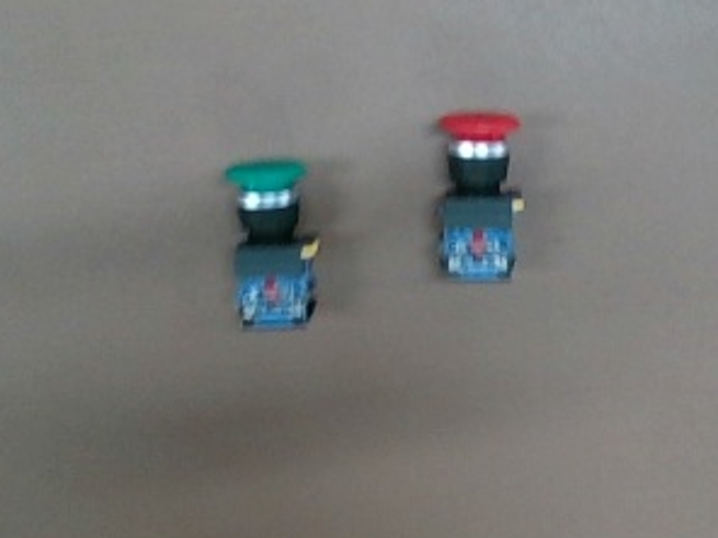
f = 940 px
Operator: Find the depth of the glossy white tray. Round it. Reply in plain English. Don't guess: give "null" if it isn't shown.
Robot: null
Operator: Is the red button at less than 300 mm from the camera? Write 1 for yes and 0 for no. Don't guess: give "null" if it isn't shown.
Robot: 0
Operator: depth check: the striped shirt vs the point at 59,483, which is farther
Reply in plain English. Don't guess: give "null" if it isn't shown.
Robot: null
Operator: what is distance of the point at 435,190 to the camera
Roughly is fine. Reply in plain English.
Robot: Relative to the camera, the point at 435,190 sits at a depth of 469 mm.
